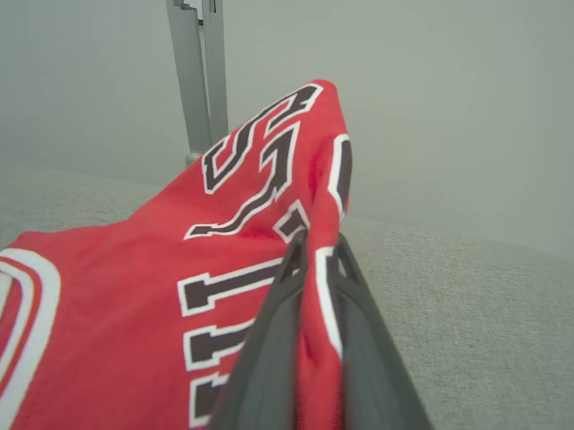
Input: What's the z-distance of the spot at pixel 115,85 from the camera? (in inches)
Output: 20 in.
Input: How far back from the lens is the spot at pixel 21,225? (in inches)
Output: 9 in.
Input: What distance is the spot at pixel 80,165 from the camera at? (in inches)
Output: 25 in.
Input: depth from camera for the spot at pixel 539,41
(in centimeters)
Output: 35 cm.
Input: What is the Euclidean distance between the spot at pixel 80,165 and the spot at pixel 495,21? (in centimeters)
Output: 76 cm.
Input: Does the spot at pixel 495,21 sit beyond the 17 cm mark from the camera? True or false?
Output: True.
